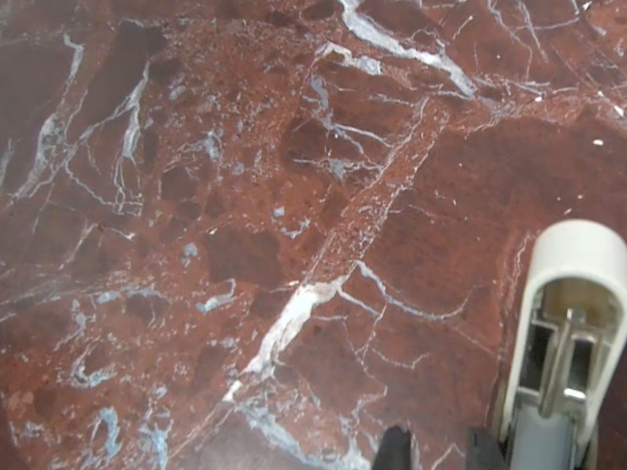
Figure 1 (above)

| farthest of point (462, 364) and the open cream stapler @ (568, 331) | point (462, 364) |
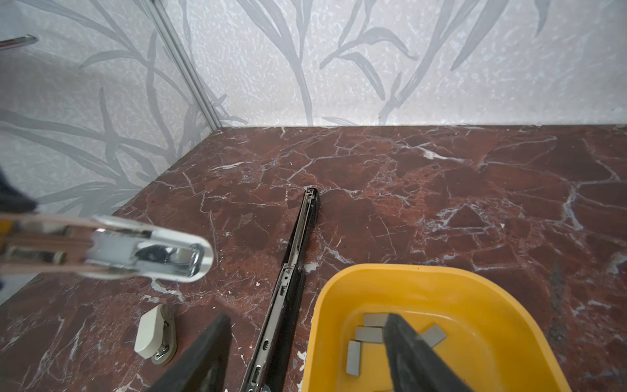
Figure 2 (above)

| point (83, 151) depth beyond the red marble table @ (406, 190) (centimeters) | 17.5 |
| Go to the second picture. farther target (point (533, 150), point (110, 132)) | point (110, 132) |
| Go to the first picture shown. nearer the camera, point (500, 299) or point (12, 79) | point (500, 299) |
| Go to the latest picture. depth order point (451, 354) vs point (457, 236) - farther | point (457, 236) |
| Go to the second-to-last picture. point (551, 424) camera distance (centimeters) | 11.3 |
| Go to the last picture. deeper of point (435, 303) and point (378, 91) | point (378, 91) |
